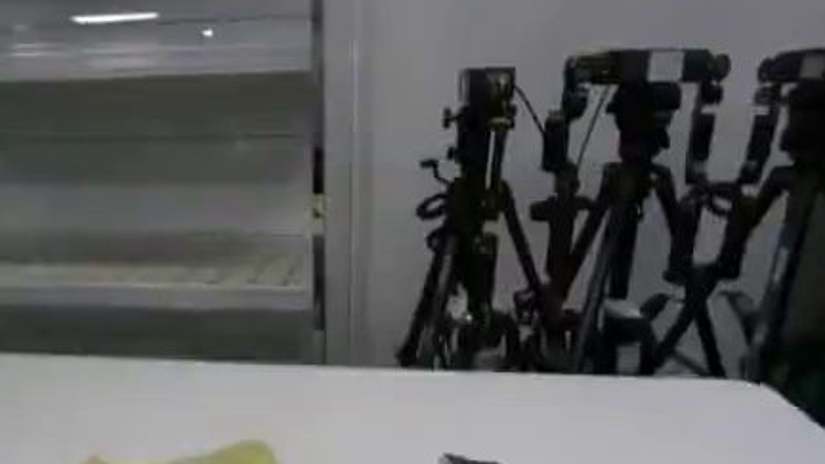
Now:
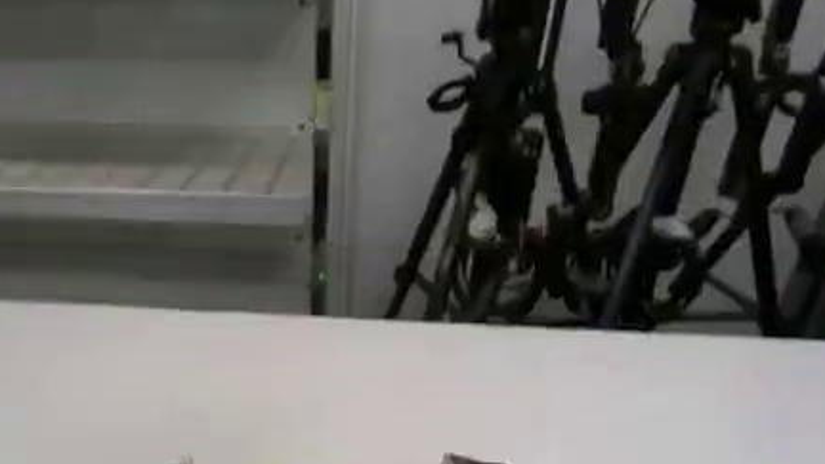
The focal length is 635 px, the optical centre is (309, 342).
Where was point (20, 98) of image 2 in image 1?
[87, 213]
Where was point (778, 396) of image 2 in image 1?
[584, 406]
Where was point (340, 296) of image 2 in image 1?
hidden
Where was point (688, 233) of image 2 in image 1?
[639, 314]
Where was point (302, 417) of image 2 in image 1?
[276, 417]
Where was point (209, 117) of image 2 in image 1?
[238, 226]
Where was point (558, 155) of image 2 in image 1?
[521, 253]
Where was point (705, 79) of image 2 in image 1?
[635, 190]
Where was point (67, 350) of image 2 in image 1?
[133, 383]
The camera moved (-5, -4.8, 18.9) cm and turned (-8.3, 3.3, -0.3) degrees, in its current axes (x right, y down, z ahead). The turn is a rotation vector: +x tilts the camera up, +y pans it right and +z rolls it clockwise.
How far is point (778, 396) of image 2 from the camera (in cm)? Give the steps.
Same point in image 1: (584, 406)
Lens distortion: small
Without the rotation = (584, 406) rotated by (8.3, -3.3, 0.3) degrees = (540, 315)
Disparity in x = 540 - 778 = -238 px
Pixels from centre = 540 - 309 = 231 px
Depth = (focal length × move right - pixels from centre × move ahead) / disparity = (635 × (-5) - 231 × 18.9) / (-238) = (-3175 - 4365.9) / (-238) = -7540.9 / (-238) = 31.7 cm
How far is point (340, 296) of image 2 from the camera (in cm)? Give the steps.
Same point in image 1: hidden, so can't triangulate
Estimated depth ≈ 128.4 cm
